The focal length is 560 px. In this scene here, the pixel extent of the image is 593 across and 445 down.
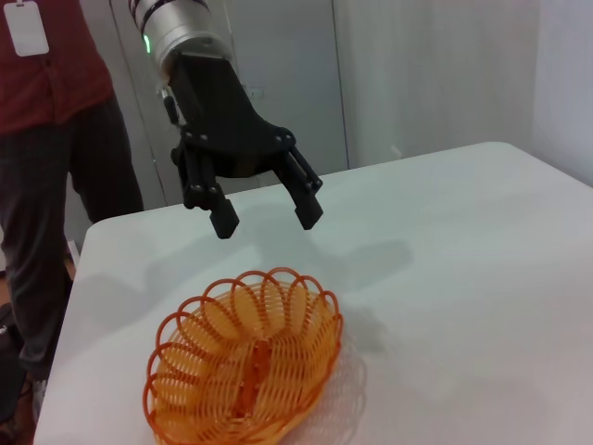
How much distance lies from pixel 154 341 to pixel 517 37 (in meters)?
0.757

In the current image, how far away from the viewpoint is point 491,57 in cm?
100.8

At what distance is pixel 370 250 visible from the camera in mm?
607

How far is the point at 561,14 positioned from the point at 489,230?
0.298 m

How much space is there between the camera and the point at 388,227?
0.648m

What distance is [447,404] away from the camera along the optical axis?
410 millimetres

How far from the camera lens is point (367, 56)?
1657 millimetres

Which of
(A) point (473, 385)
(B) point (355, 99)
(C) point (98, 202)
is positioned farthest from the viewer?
(B) point (355, 99)

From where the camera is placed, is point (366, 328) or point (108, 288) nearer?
point (366, 328)

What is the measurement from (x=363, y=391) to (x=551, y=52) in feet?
1.771

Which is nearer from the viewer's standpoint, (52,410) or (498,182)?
(52,410)

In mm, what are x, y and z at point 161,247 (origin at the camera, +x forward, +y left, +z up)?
(660, 165, -27)

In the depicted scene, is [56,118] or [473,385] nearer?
[473,385]

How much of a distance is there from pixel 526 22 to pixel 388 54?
2.094 ft

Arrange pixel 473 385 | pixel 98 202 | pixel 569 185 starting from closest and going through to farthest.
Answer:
pixel 473 385 < pixel 569 185 < pixel 98 202

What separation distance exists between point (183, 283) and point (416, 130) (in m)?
0.989

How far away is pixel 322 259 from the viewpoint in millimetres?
602

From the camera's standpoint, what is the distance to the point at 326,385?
43.8 centimetres

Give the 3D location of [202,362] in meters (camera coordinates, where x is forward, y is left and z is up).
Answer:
(0.460, 0.082, -0.113)

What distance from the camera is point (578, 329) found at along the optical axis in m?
0.467

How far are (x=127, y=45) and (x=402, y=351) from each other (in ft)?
5.157

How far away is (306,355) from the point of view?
46.0cm

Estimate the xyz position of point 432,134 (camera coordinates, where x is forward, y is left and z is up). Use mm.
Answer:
(1345, -309, 213)
